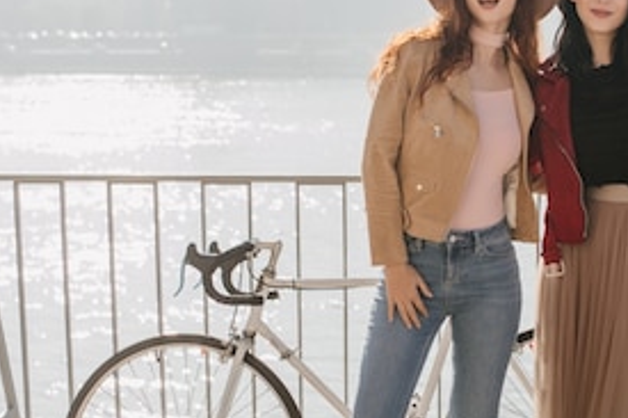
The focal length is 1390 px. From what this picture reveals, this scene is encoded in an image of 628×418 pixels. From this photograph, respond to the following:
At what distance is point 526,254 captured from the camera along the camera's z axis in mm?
16059

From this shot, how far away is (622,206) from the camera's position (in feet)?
9.12

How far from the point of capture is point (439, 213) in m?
2.69

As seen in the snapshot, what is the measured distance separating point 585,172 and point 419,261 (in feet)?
1.26

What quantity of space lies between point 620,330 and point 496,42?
0.63 metres

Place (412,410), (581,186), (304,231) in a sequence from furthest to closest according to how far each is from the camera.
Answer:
(304,231)
(412,410)
(581,186)

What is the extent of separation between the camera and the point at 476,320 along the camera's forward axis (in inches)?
109

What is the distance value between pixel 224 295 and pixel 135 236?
64.5 feet

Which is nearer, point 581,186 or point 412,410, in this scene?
point 581,186

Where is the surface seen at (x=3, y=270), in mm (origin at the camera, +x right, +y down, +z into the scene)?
(-4072, 822, 18725)

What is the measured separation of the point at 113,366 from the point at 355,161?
80.0 feet

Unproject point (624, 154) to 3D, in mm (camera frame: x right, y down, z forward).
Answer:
(621, -111, 2749)

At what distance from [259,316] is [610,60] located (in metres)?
1.01

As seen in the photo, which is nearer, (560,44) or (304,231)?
(560,44)

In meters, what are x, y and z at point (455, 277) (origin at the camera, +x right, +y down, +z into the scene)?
(0.28, 0.14, 2.75)

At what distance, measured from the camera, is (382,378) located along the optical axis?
2.79 m

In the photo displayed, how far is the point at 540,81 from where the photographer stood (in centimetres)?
280

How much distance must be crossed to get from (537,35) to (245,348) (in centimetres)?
99

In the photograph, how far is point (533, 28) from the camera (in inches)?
111

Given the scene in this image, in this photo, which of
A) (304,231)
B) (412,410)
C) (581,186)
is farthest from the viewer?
(304,231)

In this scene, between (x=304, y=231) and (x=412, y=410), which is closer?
(x=412, y=410)

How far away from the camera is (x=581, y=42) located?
9.32ft

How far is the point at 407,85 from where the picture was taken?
270 cm
